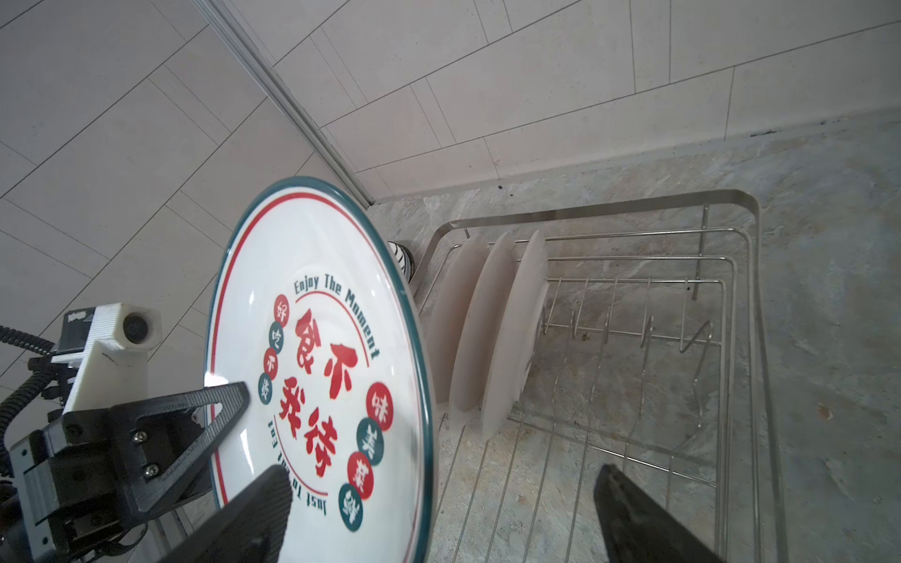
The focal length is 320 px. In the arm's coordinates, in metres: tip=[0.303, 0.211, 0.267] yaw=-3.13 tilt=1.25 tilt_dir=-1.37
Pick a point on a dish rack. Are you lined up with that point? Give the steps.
Dish rack: at (645, 393)
Going straight down, the gripper lands at: (594, 562)
Gap right in the image ≈ 0.083 m
Gap up in the image ≈ 0.115 m
Image right, in the arm's axes = (cos(yaw), sin(yaw)) = (cos(-3.13), sin(-3.13)) = (-1.000, -0.012)
Image up, in the arm's axes = (-sin(yaw), cos(yaw)) = (0.012, -1.000)
Move = gap right × image right + gap up × image up = 0.083 × (-1.000, -0.012) + 0.115 × (0.012, -1.000) = (-0.082, -0.116) m
Target = tip + move = (0.303, 0.211) + (-0.082, -0.116) = (0.221, 0.095) m
Length of the move = √((-0.082)² + (-0.116)²) = 0.142 m
Lined up (within 0.02 m)? 0.142 ≥ 0.02, so no
